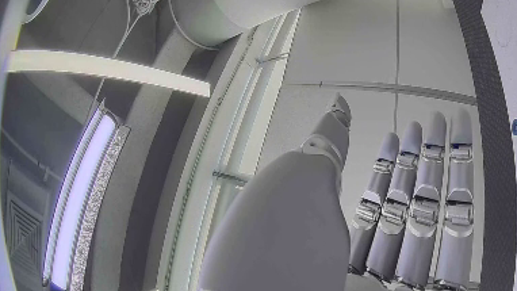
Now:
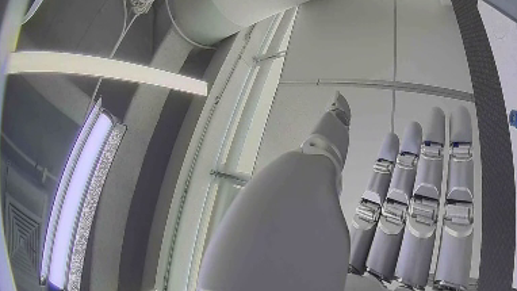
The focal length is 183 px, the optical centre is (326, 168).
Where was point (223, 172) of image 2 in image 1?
[226, 173]
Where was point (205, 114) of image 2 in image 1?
[207, 115]
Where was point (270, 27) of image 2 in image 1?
[272, 29]
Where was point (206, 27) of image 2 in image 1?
[209, 29]
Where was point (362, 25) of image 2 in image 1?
[364, 27]
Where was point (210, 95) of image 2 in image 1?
[213, 96]
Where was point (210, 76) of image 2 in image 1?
[213, 77]
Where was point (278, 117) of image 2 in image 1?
[280, 118]
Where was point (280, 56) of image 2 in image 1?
[283, 57]
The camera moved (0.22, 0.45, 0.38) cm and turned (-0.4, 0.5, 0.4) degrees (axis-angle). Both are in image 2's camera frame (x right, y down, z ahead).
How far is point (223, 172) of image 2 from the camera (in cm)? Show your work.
In image 1: (226, 173)
Lens distortion: too large to triangulate
Depth ≈ 165.7 cm
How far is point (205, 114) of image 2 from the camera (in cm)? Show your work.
In image 1: (207, 115)
Lens distortion: too large to triangulate
Depth ≈ 154.2 cm
